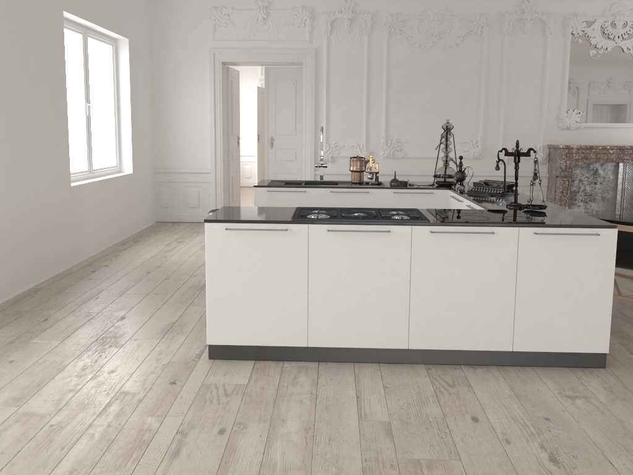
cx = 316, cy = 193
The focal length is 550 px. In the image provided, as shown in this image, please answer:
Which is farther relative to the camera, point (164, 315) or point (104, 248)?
point (104, 248)

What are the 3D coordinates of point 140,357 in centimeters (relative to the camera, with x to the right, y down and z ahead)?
(-110, 103, 343)

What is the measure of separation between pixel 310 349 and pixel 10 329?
86.3 inches

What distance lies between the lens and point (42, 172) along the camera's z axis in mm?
5131

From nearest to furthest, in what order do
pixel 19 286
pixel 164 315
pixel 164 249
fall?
pixel 164 315
pixel 19 286
pixel 164 249

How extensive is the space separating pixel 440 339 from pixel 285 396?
102 cm

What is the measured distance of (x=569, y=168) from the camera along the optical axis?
7638mm

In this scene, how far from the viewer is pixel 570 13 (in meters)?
7.84

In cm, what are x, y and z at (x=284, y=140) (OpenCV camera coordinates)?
(-52, -86, 875)

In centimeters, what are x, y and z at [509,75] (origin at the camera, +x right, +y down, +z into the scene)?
(281, -173, 797)

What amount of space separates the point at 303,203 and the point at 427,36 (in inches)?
154

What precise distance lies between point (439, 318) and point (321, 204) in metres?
2.22

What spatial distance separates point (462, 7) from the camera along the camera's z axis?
25.8 feet

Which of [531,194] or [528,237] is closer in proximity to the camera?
[528,237]

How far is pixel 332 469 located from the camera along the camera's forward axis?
7.62ft

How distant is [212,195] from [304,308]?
5200mm

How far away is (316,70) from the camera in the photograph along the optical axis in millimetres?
8049

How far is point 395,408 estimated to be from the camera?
9.29 feet

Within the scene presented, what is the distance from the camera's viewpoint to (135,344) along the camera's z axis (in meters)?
3.65

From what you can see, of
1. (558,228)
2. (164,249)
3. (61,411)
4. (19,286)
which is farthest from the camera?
(164,249)

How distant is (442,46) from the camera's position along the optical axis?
7935mm

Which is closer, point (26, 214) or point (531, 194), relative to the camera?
point (26, 214)

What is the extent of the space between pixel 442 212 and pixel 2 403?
2741mm
